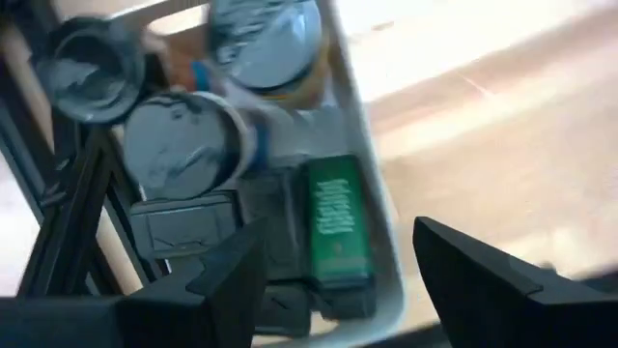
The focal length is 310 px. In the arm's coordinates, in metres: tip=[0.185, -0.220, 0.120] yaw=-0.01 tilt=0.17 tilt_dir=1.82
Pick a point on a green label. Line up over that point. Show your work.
Green label: pixel (338, 225)
Going straight down, the gripper lands at: (336, 196)
Offset right in the image: about 0.001 m
Offset up in the image: about -0.014 m
Image right, in the arm's axes = (cos(yaw), sin(yaw)) = (cos(-0.01), sin(-0.01)) = (1.000, -0.010)
Image up, in the arm's axes = (-sin(yaw), cos(yaw)) = (0.010, 1.000)
Move = offset right * image right + offset up * image up = 0.001 * (1.000, -0.010) + (-0.014) * (0.010, 1.000) = (0.001, -0.014) m
Goal = tip + move = (0.185, -0.220) + (0.001, -0.014) = (0.186, -0.234) m
Length of the move = sqrt(0.001^2 + (-0.014)^2) = 0.014 m
Lined up already (within 0.02 m)? 0.014 < 0.02, so yes
